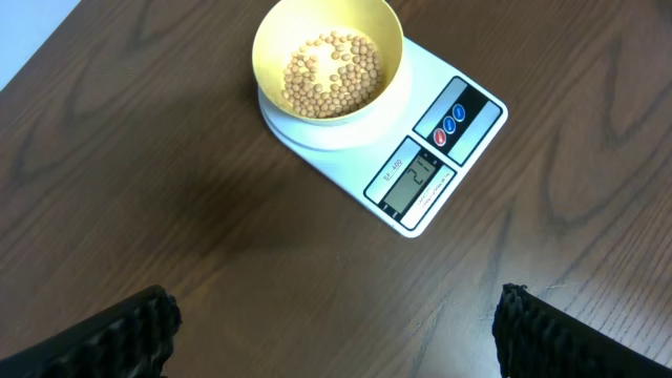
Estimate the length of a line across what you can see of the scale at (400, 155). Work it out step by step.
Physical size ≈ 15.1 cm
Edges: (328, 177), (424, 50)
Apparent size = √((424 − 328)² + (177 − 50)²) = 159 px
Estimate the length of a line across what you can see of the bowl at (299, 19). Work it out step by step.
Physical size ≈ 11.7 cm
Edges: (253, 63), (400, 63)
Apparent size = 400 − 253 = 147 px
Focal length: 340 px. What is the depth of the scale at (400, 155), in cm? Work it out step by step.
Distance = focal length × physical size / apparent size = 340 × 15.1 / 159 = 32.3 cm
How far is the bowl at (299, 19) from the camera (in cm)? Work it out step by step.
Distance = focal length × physical size / apparent size = 340 × 11.7 / 147 = 27.1 cm
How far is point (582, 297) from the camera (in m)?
0.28
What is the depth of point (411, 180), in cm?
30.0
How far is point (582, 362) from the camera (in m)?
0.06
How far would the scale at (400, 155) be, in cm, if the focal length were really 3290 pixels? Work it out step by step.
Distance = focal length × physical size / apparent size = 3290 × 15.1 / 159 = 312.4 cm
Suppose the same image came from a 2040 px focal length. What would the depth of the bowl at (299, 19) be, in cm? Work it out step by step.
Distance = focal length × physical size / apparent size = 2040 × 11.7 / 147 = 162.4 cm
